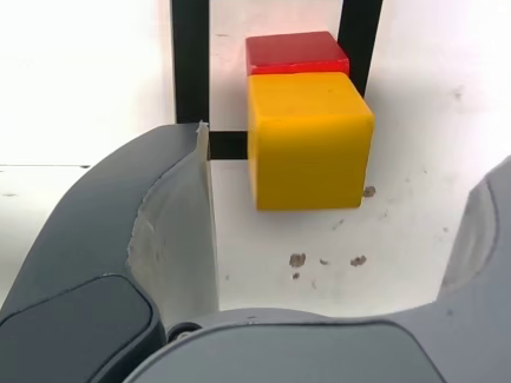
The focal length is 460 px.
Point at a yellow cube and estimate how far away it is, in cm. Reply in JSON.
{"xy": [308, 142], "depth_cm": 16.0}
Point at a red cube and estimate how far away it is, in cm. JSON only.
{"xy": [296, 52], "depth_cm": 19.7}
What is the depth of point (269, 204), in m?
0.174
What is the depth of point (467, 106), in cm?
23.9
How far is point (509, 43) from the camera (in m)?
0.220
